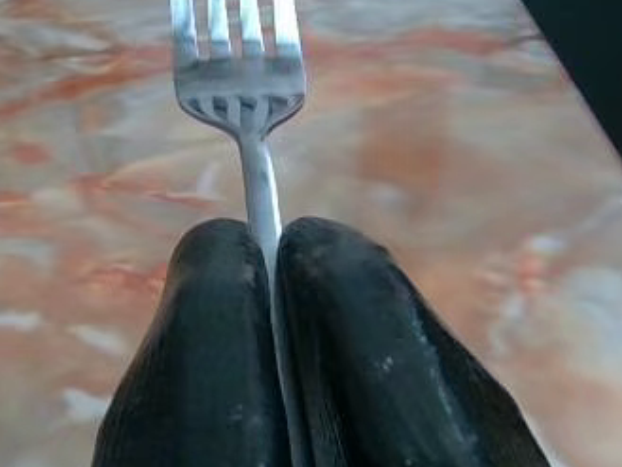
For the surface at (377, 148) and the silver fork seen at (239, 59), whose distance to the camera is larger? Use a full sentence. Seen from the camera, of the surface at (377, 148) and the silver fork seen at (239, 59) the further one is the surface at (377, 148).
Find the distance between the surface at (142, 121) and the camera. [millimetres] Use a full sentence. The camera sees the surface at (142, 121) at a depth of 384 millimeters.
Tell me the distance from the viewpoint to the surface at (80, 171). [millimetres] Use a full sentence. As far as I can tell, the surface at (80, 171) is 341 millimeters from the camera.
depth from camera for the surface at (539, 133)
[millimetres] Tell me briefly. The depth at the surface at (539, 133) is 379 millimeters.
